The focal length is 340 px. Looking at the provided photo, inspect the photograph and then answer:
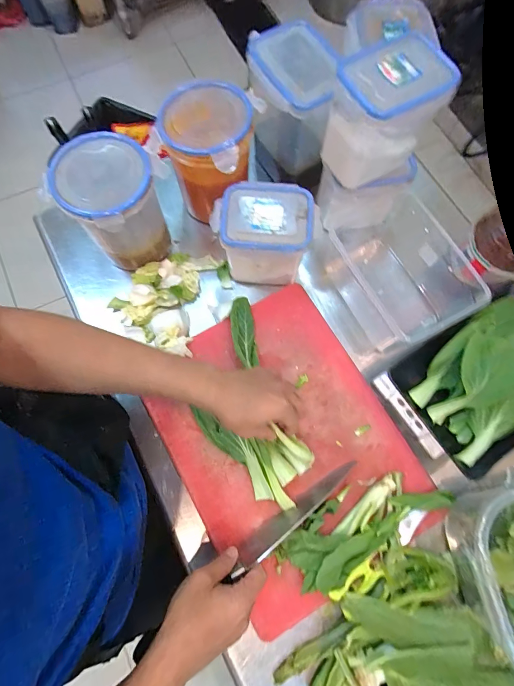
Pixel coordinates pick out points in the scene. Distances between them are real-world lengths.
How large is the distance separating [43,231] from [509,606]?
2.771 ft

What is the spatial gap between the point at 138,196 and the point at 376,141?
0.301 m

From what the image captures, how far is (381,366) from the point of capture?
1.733ft

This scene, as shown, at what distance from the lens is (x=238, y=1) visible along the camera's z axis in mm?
1999

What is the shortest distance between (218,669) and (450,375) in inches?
50.66

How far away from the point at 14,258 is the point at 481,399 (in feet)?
6.534

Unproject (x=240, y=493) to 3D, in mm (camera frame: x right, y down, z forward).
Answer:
(-23, 207, 474)

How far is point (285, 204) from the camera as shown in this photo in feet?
1.540

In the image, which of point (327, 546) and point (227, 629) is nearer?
point (227, 629)

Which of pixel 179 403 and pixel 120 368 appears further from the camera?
pixel 179 403

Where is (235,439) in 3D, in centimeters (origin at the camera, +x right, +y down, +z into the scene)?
(-2.8, 13.0, 46.3)

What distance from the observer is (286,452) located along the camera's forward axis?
1.517 ft

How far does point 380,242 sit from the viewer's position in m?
0.593

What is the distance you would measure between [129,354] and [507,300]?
0.516 metres

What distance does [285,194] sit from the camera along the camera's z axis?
1.553 feet

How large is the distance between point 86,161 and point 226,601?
21.41 inches

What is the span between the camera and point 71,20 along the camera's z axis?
2028 mm

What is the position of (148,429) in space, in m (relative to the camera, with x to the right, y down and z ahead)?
(-0.163, 0.130, 0.514)

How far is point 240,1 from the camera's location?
78.47 inches

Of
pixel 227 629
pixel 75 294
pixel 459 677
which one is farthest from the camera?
pixel 75 294

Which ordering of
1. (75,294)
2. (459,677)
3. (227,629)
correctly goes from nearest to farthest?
(227,629) < (459,677) < (75,294)

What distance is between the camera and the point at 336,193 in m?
0.518

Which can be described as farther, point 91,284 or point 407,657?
point 91,284
